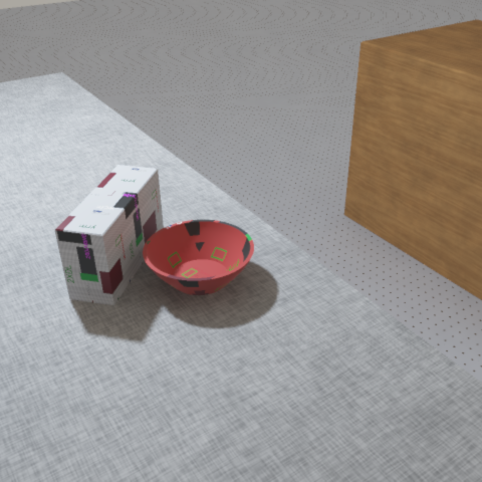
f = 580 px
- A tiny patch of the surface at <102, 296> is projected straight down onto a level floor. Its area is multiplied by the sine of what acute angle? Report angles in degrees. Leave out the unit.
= 0
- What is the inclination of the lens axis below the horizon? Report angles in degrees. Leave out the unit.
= 33
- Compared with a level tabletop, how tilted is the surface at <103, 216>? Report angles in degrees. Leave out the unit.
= 0
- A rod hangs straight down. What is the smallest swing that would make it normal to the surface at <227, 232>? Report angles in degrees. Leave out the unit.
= 61
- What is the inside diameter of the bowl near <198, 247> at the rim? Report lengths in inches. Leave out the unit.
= 3.2
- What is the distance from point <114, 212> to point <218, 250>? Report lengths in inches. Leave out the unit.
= 3.8
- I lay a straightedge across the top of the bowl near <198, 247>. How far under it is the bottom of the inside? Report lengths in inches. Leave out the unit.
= 1.1
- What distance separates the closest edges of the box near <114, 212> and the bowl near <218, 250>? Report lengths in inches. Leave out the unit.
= 0.4
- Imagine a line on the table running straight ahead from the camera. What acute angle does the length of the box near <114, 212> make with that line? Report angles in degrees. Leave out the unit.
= 14
